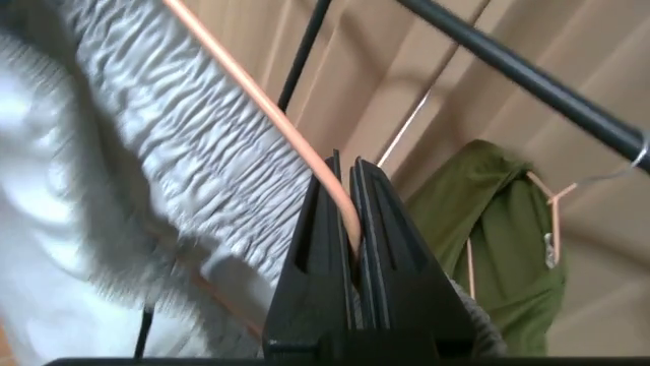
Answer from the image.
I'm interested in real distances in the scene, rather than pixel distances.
Length of the straight line joining point (x=608, y=163) and point (x=596, y=33)? No need to be exact.
Roughly 0.17 m.
Checking: how far is point (x=603, y=205) from my camera right now? No need to be exact.
I'd say 0.46 m.
What depth does the camera see point (x=628, y=240) at? No need to be exact.
The camera is 0.47 m from point (x=628, y=240).
Is the gap between the camera and point (x=608, y=163) smaller than 0.2 m?
no
